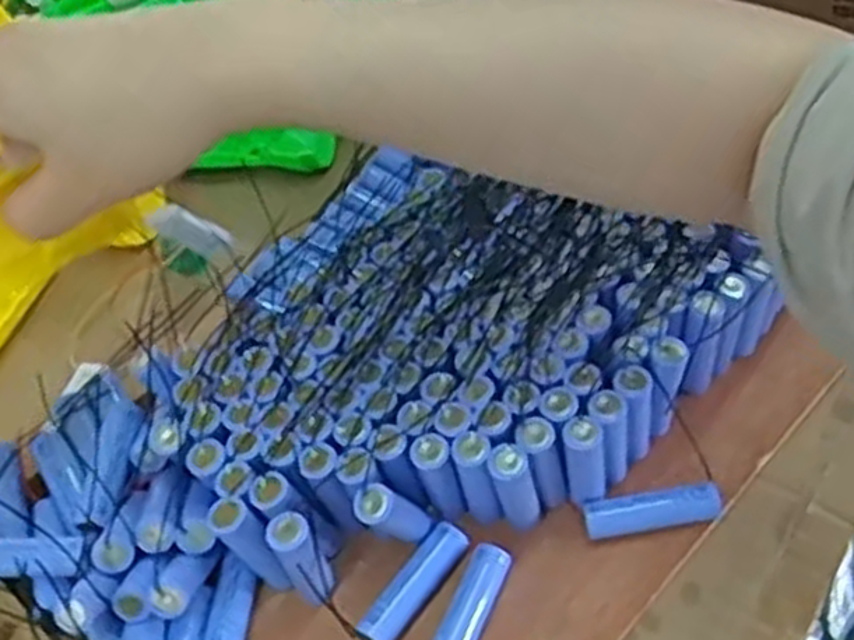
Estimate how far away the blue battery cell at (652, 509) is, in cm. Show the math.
Opposite edges: (584, 524), (722, 500)
Actual size ~ 6.9 cm
Apparent size = sqrt((722 - 584)**2 + (524 - 500)**2) = 140 px
Focal length ~ 1020 px
Distance from the camera = focal length * actual size / apparent size = 1020 * 6.9 / 140 = 50.3 cm
